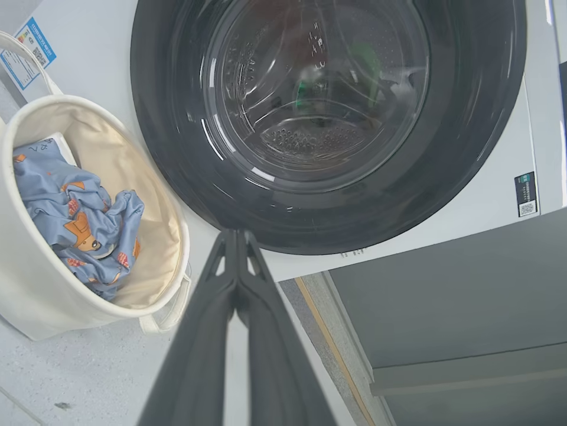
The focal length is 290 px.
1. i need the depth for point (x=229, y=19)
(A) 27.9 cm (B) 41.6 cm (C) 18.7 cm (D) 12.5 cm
(B) 41.6 cm
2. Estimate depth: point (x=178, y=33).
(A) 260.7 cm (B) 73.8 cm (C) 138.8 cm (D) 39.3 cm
(D) 39.3 cm
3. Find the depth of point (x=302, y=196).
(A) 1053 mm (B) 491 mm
(B) 491 mm
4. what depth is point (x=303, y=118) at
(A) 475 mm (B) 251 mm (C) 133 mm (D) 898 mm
(A) 475 mm
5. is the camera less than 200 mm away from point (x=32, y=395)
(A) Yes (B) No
(B) No
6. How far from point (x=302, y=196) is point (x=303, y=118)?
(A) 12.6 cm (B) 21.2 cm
(A) 12.6 cm
